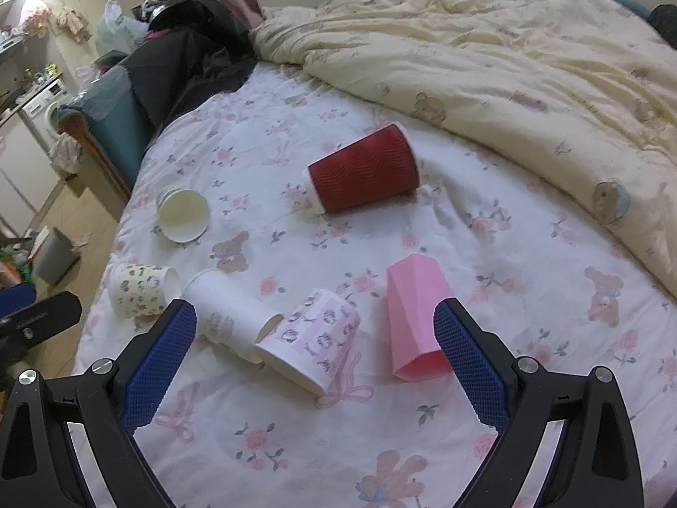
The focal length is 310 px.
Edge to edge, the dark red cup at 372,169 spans 3.0 in.
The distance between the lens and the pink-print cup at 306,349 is 8.4 in.
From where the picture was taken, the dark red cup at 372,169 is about 13.9 in away.
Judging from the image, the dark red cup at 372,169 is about 5.0 in long.
